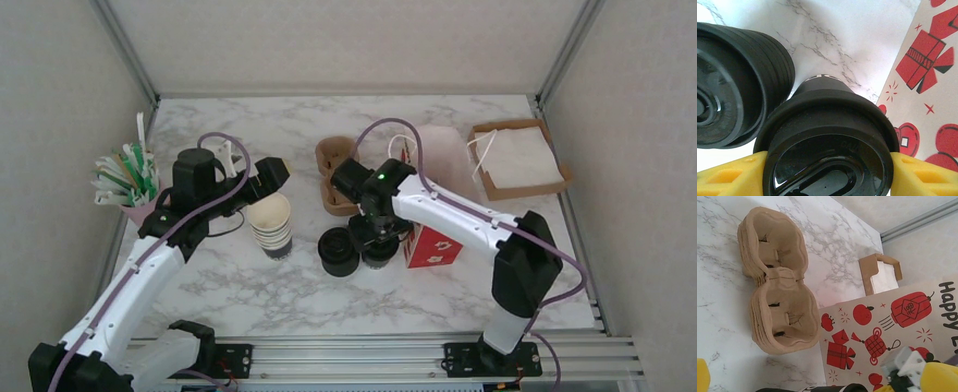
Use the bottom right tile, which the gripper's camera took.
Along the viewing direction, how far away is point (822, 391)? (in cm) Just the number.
31.2
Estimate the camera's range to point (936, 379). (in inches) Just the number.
3.3
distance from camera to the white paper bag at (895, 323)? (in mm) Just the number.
343
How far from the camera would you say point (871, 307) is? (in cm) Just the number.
37.1
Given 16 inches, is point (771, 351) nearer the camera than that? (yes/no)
Yes
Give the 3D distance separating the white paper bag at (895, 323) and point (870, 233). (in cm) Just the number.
53.5
